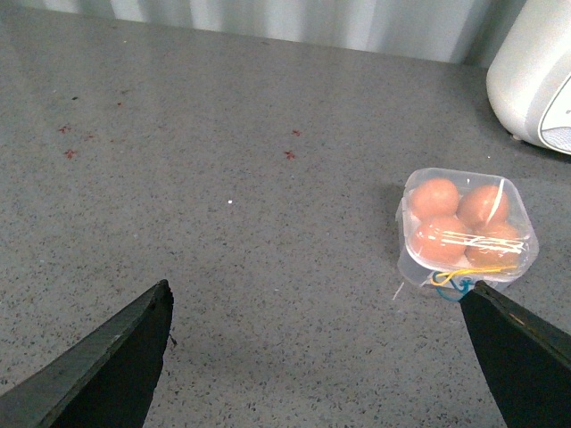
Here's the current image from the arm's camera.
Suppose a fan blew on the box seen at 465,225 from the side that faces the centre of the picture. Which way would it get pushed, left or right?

Right.

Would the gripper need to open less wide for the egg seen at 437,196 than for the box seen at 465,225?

Yes.

